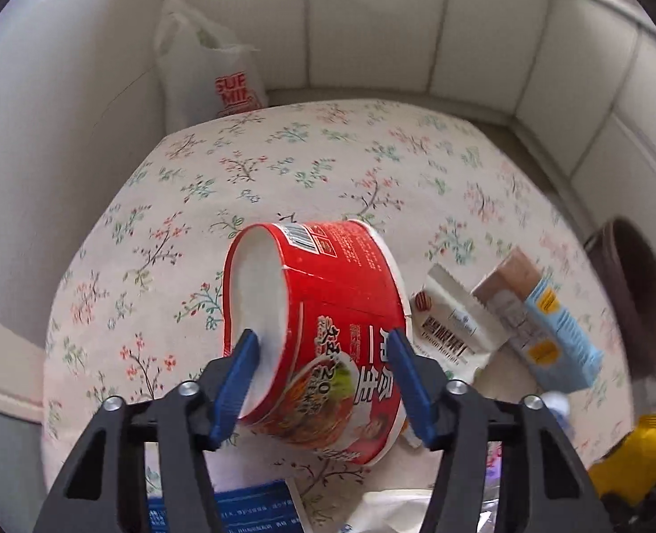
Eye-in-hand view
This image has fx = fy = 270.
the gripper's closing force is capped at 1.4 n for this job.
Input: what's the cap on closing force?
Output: the closing force is capped at 1.4 n.
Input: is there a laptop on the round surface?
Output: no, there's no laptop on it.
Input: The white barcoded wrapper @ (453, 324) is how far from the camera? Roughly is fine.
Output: 17 cm
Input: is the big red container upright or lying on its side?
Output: lying on its side
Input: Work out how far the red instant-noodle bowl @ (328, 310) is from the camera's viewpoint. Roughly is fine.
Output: 10 cm
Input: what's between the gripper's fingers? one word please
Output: cup
